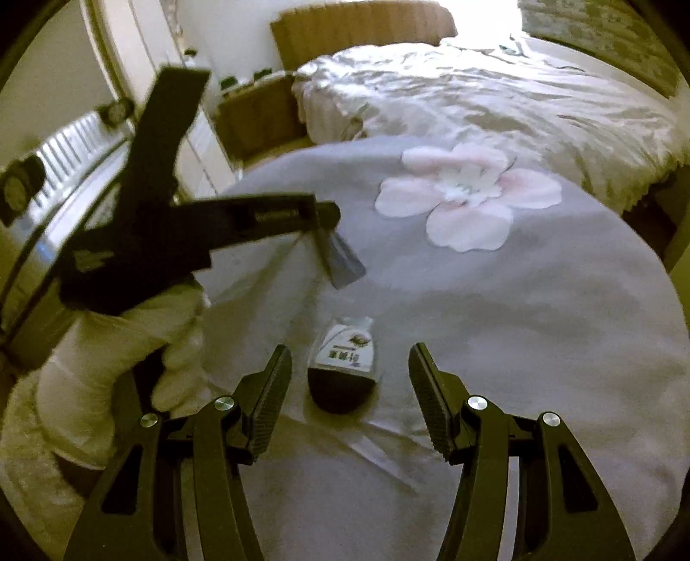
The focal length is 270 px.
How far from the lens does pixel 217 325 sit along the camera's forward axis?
7.24 inches

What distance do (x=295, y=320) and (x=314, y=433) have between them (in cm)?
7.5

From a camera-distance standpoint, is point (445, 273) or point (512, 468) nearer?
point (512, 468)

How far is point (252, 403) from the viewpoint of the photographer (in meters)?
0.077

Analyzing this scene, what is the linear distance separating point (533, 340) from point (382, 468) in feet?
0.353

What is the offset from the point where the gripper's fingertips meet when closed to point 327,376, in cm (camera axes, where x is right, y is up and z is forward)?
(-1.1, -0.8, 0.2)

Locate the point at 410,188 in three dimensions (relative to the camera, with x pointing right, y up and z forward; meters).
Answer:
(0.056, 0.090, 0.223)

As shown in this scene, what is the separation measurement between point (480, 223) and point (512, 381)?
0.116 m

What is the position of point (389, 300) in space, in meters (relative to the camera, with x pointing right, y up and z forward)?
(0.026, -0.008, 0.166)

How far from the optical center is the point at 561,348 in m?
0.114

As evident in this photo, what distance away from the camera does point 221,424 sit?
65 millimetres

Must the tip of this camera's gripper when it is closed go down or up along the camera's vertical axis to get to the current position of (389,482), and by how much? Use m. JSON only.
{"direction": "down", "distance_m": 0.058}

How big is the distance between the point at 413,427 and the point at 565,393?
0.088 meters

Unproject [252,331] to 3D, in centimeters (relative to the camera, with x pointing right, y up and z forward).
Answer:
(-6.6, -3.0, 17.6)

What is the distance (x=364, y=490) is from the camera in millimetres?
103

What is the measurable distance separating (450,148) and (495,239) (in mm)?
146

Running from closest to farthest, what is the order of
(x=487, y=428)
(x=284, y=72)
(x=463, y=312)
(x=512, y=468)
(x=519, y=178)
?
(x=487, y=428)
(x=512, y=468)
(x=463, y=312)
(x=519, y=178)
(x=284, y=72)

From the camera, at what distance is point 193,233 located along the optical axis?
3.47 inches

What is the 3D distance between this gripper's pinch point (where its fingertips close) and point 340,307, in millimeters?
50

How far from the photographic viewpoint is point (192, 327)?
11.7 cm

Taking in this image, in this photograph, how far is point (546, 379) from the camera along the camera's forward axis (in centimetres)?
10.9

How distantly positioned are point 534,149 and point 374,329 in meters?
0.455

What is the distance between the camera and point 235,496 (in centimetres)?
4.4

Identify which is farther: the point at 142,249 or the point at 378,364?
the point at 378,364

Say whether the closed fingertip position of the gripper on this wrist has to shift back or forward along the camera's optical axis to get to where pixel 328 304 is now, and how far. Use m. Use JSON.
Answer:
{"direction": "forward", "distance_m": 0.047}

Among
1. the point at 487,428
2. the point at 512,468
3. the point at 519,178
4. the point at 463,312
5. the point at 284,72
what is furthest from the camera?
the point at 284,72
